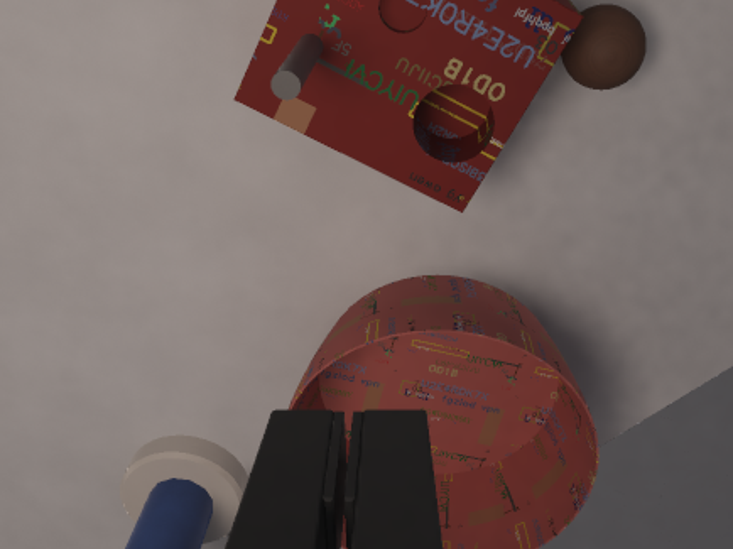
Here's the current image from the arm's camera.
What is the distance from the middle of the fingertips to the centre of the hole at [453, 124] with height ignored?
43 millimetres
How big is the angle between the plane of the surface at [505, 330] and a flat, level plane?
84 degrees
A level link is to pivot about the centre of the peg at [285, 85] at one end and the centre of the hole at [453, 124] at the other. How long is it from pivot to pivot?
76 millimetres
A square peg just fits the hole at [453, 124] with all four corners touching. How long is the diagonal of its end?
39 millimetres
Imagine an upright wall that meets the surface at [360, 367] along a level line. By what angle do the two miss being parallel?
90 degrees
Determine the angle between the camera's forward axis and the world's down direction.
30 degrees
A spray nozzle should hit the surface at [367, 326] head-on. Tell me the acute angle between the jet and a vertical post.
83 degrees
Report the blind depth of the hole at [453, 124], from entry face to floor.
35 millimetres
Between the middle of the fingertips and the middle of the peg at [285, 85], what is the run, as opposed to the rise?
45 millimetres
